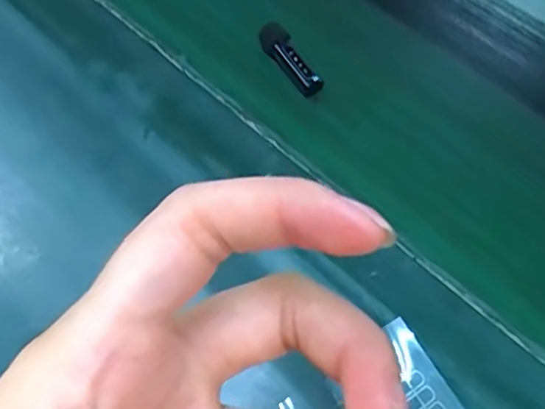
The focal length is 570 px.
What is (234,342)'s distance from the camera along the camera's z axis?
4.78 inches

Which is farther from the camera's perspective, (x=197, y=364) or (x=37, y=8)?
(x=37, y=8)

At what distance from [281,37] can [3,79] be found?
21.0cm

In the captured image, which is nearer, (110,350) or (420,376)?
(110,350)

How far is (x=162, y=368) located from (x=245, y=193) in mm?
36

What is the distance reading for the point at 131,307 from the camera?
101 millimetres

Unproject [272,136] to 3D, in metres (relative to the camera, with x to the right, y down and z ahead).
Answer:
(0.000, -0.047, 0.393)

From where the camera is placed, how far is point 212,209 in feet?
0.349

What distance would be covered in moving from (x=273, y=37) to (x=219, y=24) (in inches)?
36.13

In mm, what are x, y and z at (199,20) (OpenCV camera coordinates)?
(-165, -414, 1287)

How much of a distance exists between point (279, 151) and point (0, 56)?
0.227 metres

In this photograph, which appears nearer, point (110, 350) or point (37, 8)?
point (110, 350)

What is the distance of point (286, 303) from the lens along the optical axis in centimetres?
12.4

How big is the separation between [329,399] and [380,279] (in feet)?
0.250

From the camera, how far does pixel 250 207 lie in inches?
4.14

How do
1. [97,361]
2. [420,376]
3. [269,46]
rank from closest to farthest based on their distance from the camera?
[97,361] < [420,376] < [269,46]

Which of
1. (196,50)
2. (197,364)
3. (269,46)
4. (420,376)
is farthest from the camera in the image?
(196,50)

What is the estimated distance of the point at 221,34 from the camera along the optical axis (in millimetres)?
1279

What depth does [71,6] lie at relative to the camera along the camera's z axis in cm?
44.7

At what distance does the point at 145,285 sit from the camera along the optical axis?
4.02 inches

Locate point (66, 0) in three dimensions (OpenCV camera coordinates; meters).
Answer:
(-0.161, -0.160, 0.448)

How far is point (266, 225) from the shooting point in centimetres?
10.6

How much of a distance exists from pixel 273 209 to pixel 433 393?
0.228 metres
